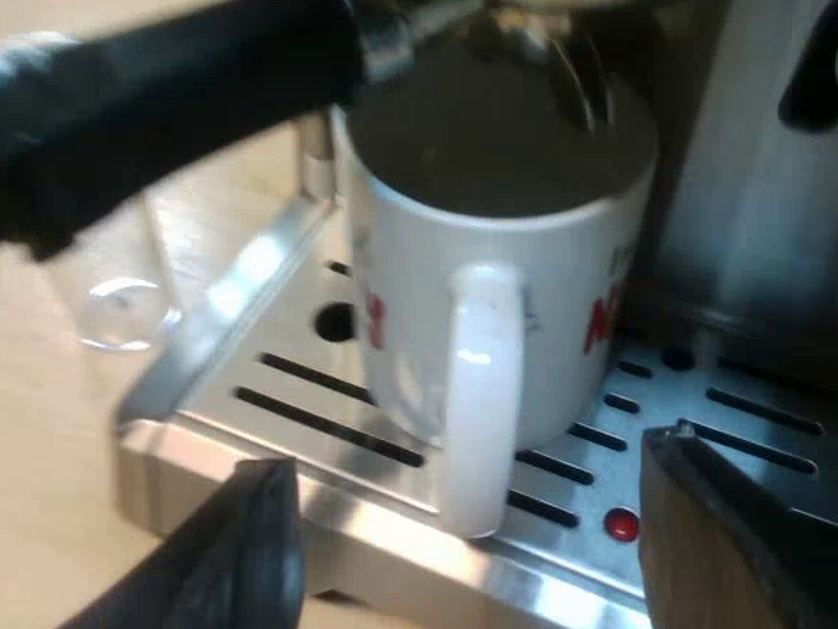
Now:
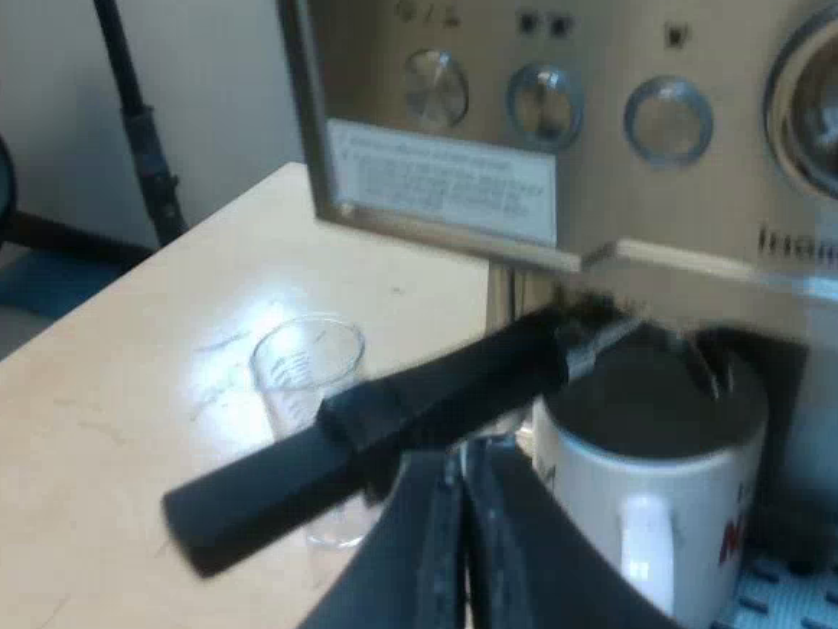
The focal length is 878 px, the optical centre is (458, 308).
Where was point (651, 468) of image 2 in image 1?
[496, 224]
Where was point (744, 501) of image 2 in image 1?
[619, 273]
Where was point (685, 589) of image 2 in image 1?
[537, 388]
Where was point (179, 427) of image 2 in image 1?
out of view
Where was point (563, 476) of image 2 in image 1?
[373, 244]
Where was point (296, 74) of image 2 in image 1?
out of view
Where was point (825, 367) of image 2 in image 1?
[735, 97]
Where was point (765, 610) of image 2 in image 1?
[635, 410]
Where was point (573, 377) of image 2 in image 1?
[376, 77]
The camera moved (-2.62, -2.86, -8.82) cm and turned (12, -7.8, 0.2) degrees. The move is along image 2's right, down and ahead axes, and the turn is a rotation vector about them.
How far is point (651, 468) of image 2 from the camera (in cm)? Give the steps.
Same point in image 1: (496, 224)
Lens distortion: small
With the camera's turn undone = (496, 224) rotated by (-12, 7.8, -0.2) degrees = (618, 409)
Shift in y = 409 − 468 = -59 px
Pixels from centre = 409 − 308 = 101 px
Depth = (focal length × move down − pixels from centre × move ahead) / shift = (878 × (-2.86) − 101 × (-8.82)) / (-59) = (-2511.08 − (-890.82)) / (-59) = -1620.26 / (-59) = 27.5 cm
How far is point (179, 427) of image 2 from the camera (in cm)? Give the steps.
Same point in image 1: out of view, so can't triangulate
Estimated depth ≈ 53.1 cm
